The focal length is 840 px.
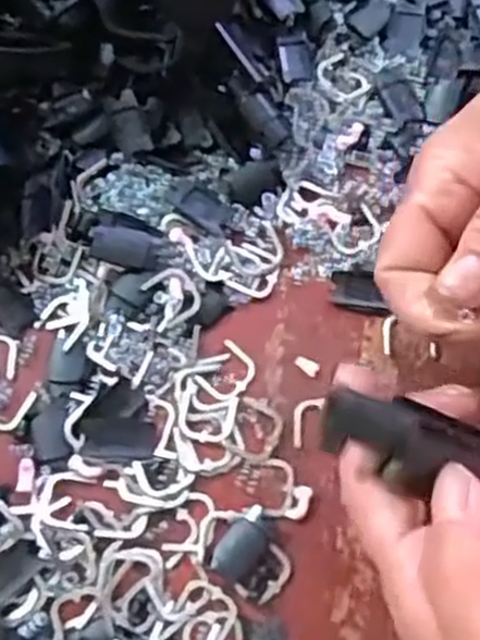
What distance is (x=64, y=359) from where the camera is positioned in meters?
0.296

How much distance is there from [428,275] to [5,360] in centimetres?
15.1

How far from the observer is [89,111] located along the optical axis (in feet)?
1.018

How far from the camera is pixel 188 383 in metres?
0.294

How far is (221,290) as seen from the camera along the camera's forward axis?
301mm

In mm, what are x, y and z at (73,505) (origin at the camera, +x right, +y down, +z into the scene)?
(-54, 60, 282)

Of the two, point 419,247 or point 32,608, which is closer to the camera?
point 419,247

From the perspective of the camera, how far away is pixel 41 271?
1.012 ft

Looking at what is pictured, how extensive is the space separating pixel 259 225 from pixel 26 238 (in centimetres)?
8.4

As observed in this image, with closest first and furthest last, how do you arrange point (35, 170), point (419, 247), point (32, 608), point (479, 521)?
point (479, 521) < point (419, 247) < point (32, 608) < point (35, 170)

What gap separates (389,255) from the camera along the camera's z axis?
0.803 feet

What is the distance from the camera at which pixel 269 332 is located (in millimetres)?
300

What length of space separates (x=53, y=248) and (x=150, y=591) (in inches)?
4.85

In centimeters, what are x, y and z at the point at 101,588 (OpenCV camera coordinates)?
(-4.3, 8.3, 27.2)

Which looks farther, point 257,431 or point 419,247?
point 257,431

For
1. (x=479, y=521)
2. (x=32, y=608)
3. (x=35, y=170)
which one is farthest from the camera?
(x=35, y=170)

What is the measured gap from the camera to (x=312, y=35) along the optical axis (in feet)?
1.056

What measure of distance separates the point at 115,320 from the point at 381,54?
0.147 metres

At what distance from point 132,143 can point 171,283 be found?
2.20 inches

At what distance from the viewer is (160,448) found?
0.287 m

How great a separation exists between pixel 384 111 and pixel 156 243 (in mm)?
103

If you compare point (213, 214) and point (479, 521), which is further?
point (213, 214)

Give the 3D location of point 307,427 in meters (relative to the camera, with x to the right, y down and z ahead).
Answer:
(0.023, 0.036, 0.289)
